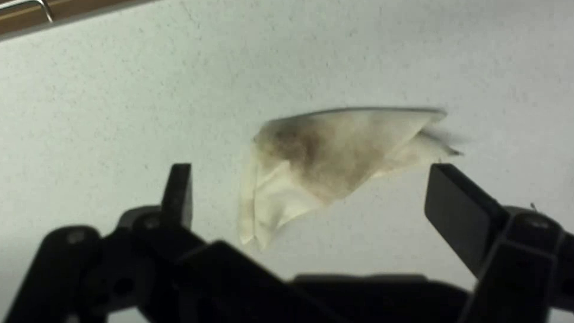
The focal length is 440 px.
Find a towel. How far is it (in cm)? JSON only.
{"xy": [334, 151], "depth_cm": 42.4}
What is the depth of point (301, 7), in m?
0.38
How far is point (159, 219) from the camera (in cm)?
11.7
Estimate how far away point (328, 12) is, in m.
0.39
